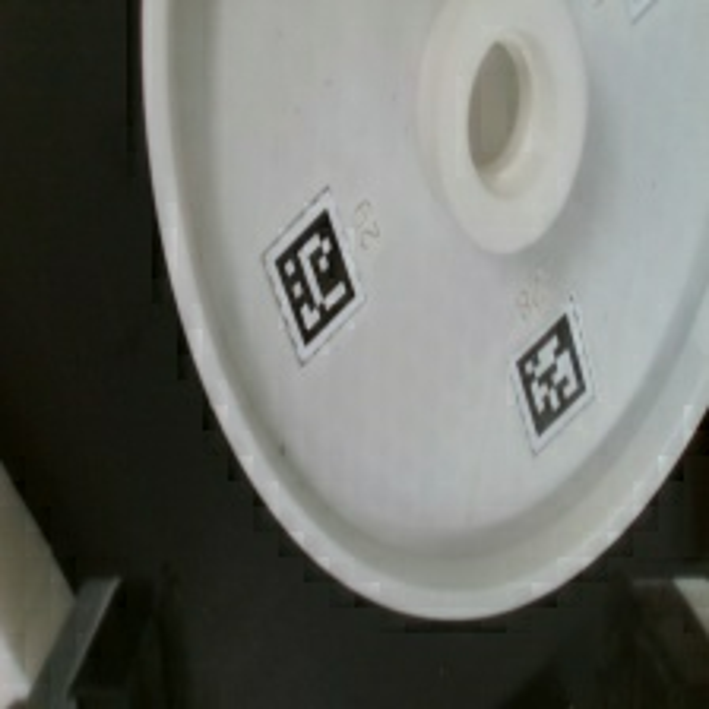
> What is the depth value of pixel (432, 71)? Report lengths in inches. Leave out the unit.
5.8
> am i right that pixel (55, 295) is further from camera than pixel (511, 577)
no
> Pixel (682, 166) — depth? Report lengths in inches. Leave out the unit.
6.8
